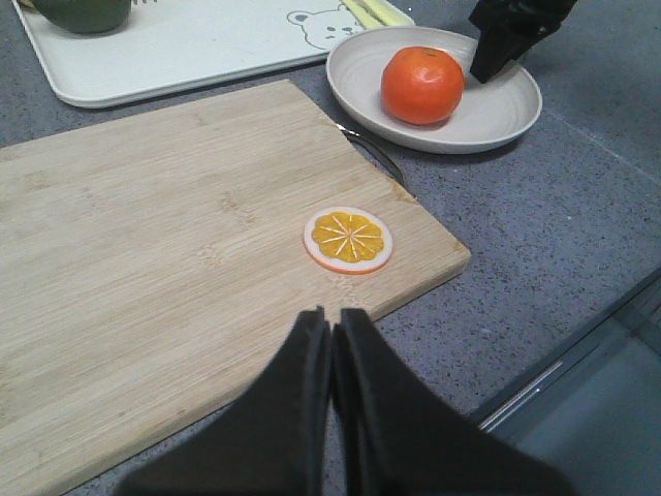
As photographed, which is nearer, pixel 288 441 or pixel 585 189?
pixel 288 441

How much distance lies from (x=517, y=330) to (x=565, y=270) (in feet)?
0.23

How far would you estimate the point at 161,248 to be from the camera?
0.31 m

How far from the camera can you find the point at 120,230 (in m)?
0.31

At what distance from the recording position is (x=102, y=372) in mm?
250

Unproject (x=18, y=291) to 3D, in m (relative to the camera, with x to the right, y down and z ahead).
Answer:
(-0.169, 0.036, 0.275)

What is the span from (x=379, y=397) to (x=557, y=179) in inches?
15.45

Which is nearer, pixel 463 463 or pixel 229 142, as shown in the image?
pixel 463 463

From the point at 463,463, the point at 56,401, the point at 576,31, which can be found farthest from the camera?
the point at 576,31

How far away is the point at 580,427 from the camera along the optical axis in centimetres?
107.7

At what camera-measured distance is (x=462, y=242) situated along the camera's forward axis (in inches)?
14.16

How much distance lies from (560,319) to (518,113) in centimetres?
22.0

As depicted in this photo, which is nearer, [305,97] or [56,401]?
[56,401]

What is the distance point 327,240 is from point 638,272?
0.727 ft

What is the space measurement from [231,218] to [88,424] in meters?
0.14

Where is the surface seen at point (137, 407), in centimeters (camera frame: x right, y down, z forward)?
(-9.1, 8.6, 24.1)

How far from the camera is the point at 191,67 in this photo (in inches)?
18.60

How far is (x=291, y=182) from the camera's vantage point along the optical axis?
1.181 feet

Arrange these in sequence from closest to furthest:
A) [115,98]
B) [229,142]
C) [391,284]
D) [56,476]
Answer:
[56,476] < [391,284] < [229,142] < [115,98]

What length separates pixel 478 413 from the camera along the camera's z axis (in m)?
0.28

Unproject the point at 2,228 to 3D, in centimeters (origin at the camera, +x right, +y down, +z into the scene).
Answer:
(-19.5, 0.2, 30.3)

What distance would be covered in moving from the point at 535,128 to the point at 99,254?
0.38m

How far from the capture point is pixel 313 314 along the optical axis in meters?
0.12
